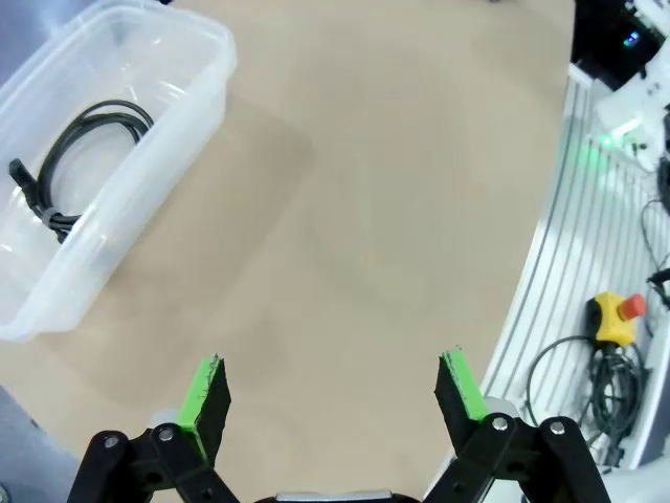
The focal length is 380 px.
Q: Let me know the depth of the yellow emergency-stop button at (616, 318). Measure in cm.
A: 49.1 centimetres, roughly.
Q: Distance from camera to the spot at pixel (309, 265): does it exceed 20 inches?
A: no
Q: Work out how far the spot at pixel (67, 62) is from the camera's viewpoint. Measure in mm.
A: It's about 304 millimetres away.
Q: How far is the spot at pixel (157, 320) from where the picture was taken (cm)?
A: The camera is 32.6 centimetres from the spot at pixel (157, 320).
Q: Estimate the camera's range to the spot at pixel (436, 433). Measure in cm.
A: Looks like 33.3 centimetres.
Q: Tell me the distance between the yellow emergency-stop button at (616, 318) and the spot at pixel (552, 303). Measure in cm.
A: ~11.8 centimetres
